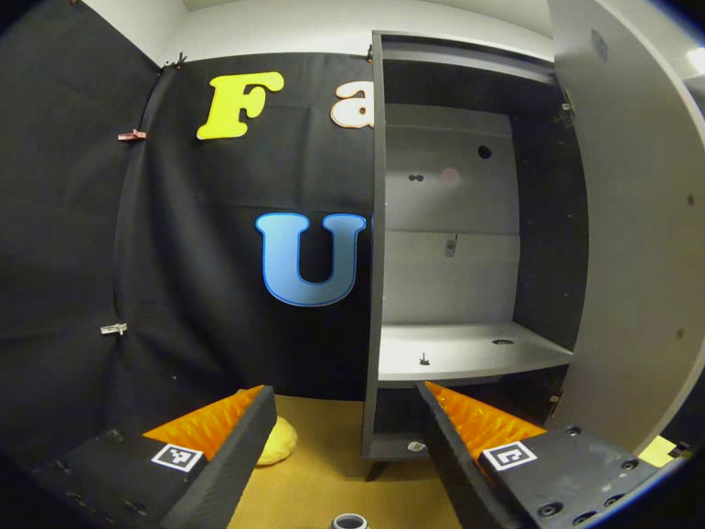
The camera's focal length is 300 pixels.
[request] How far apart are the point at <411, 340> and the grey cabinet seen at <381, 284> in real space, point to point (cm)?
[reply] Around 23.0 centimetres.
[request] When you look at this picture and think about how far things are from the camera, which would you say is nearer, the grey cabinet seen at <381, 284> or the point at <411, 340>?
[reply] Pretty sure it's the grey cabinet seen at <381, 284>.
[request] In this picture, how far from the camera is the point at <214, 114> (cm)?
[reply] The camera is 78.5 centimetres from the point at <214, 114>.
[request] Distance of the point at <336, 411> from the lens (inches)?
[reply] The point at <336, 411> sits about 29.8 inches away.
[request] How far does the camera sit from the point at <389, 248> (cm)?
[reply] The depth is 65.6 centimetres.
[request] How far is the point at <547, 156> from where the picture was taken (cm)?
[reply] It's roughly 48.5 centimetres from the lens.
